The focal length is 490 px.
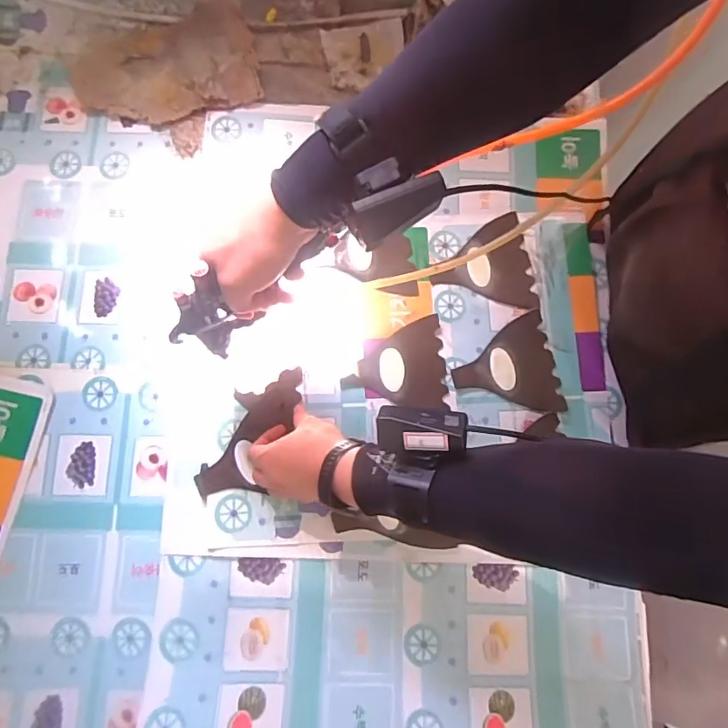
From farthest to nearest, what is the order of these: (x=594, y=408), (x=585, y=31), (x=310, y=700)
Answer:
1. (x=594, y=408)
2. (x=310, y=700)
3. (x=585, y=31)

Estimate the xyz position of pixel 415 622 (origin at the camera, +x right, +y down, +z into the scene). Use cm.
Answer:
(5.7, 28.5, 53.6)

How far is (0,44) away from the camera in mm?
629

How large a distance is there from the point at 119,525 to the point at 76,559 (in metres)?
0.06

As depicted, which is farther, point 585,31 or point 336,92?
point 336,92

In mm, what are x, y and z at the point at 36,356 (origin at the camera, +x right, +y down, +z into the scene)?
(-380, -9, 565)

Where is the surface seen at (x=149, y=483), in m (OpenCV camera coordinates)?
(-0.238, 0.132, 0.542)

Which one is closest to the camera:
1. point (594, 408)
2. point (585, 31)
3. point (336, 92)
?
point (585, 31)

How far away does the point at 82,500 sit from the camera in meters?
0.54

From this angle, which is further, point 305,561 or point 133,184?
point 133,184

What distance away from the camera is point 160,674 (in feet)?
1.67

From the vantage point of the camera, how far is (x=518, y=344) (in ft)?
1.93

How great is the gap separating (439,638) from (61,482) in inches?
17.80

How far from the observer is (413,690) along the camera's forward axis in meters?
0.52

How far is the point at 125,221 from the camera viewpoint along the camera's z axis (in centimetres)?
60.5

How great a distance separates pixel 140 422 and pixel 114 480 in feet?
0.22

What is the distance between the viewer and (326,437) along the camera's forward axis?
460 mm

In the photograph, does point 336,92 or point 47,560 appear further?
point 336,92

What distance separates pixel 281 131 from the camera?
2.080 feet

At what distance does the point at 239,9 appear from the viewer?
645mm

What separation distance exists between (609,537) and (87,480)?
0.52 m

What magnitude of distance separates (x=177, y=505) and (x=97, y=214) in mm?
369

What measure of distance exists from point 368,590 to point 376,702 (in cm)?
11.0
